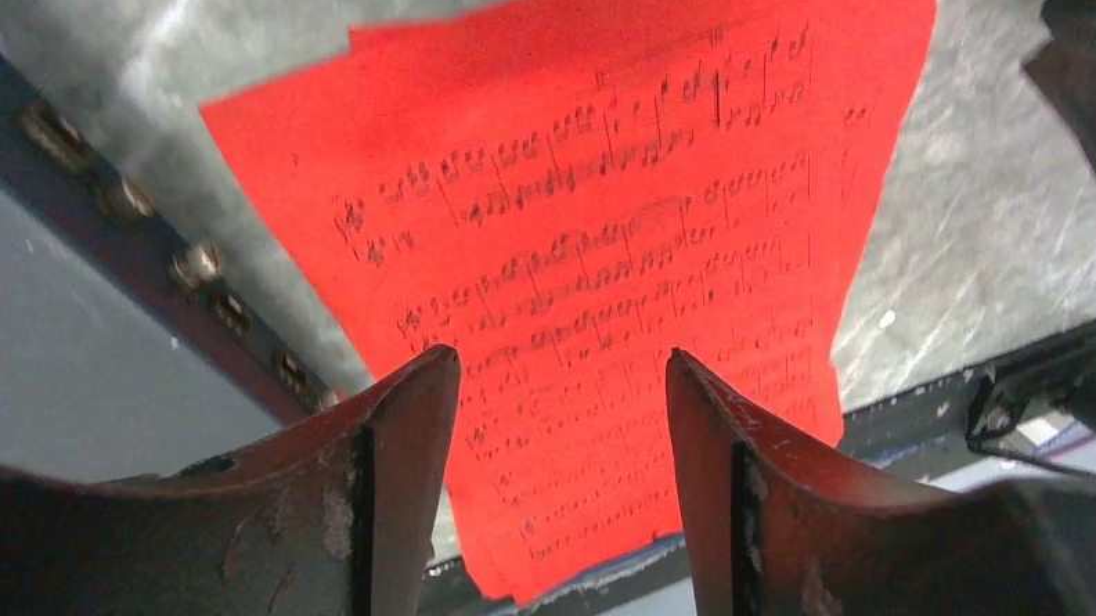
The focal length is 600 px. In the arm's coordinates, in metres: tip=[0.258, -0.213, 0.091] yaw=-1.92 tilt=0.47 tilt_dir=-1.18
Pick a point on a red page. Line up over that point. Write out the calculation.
Red page: pixel (482, 229)
Spot straight below the gripper: (489, 220)
Offset right in the image ~ -0.003 m
Offset up in the image ~ -0.003 m
Image right, in the arm's axes = (cos(yaw), sin(yaw)) = (cos(-1.92), sin(-1.92)) = (-0.342, -0.940)
Image up, in the arm's axes = (-sin(yaw), cos(yaw)) = (0.940, -0.342)
Move = offset right * image right + offset up * image up = -0.003 * (-0.342, -0.940) + (-0.003) * (0.940, -0.342) = (-0.002, 0.004) m
Target = tip + move = (0.258, -0.213) + (-0.002, 0.004) = (0.256, -0.209) m
Distance to move = sqrt((-0.002)**2 + 0.004**2) = 0.004 m
Lined up already (within 0.02 m)? 0.004 < 0.02, so yes
